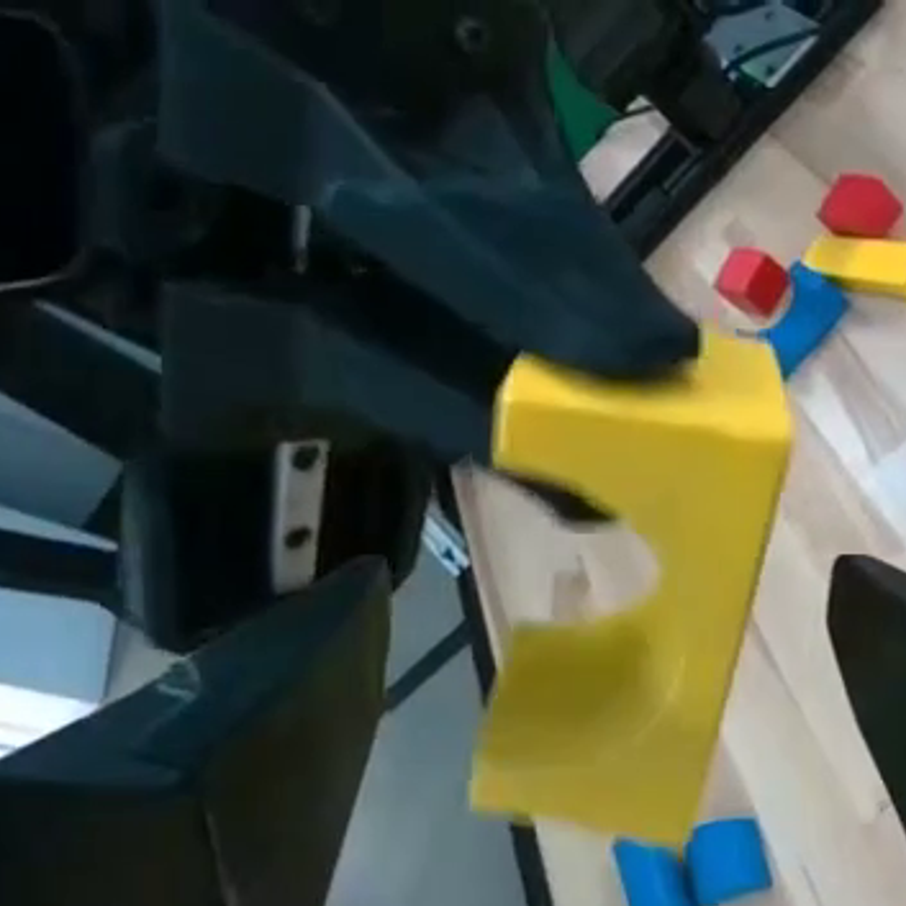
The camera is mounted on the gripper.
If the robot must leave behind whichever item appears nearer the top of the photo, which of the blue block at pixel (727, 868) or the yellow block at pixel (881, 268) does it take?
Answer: The blue block.
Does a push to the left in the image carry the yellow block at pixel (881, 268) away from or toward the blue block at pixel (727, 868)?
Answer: Toward.
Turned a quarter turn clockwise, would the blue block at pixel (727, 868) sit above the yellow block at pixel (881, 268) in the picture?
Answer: Yes.
